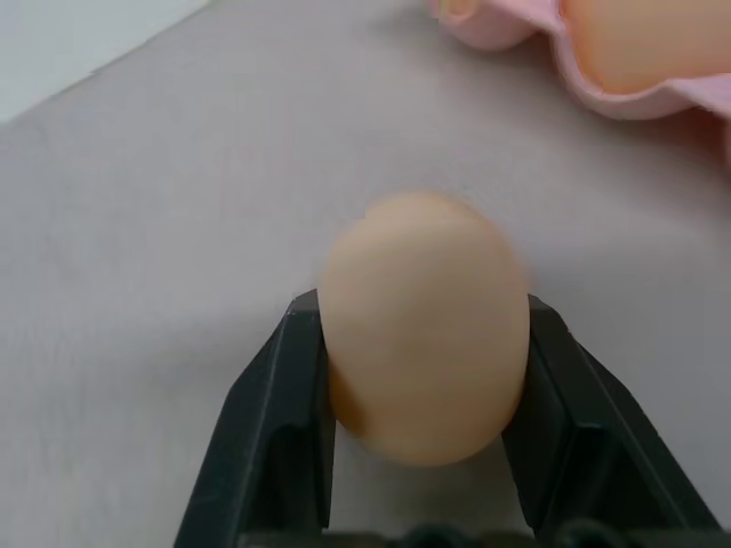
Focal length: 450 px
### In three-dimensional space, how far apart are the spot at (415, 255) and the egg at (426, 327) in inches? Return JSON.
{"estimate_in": 0.4}

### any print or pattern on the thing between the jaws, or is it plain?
plain, no print

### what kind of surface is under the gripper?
a plain, light grey flat surface

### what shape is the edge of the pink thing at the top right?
Its edge is wavy, curving in and out.

